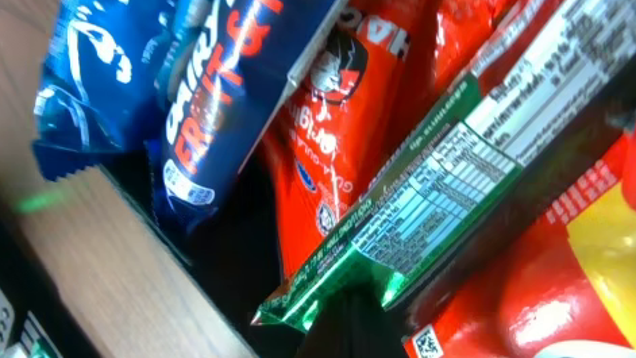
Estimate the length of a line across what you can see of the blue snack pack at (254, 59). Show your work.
Real size: about 2.3 cm
Edge pixels: (204, 29), (296, 84)
Size in pixels = sqrt((296 - 204)^2 + (84 - 29)^2) = 107 px
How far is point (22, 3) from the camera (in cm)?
27.9
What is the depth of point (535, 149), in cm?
7.5
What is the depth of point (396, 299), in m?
0.09
